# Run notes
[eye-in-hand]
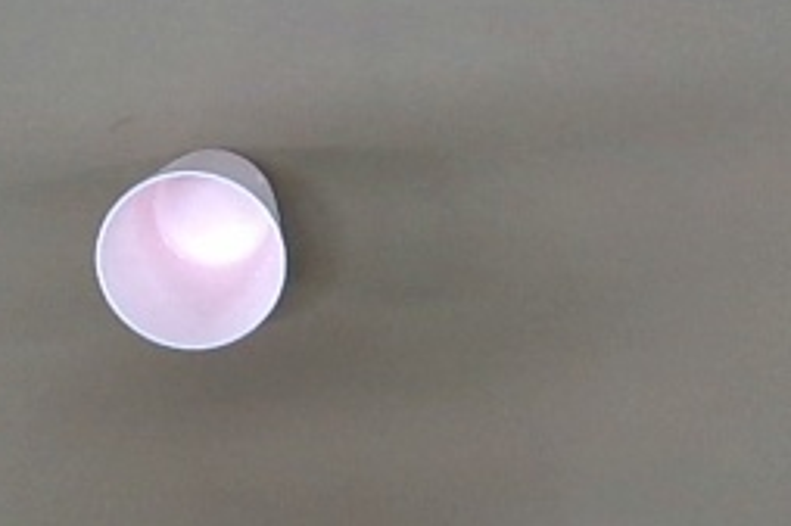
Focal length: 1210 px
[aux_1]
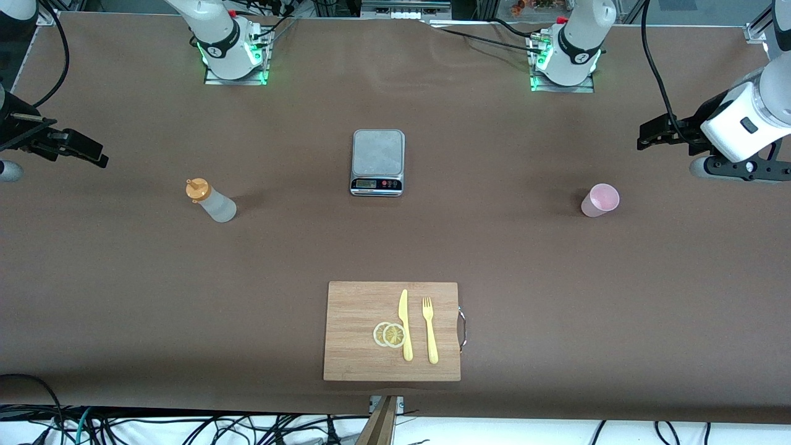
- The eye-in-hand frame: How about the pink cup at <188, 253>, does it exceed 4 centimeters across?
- yes
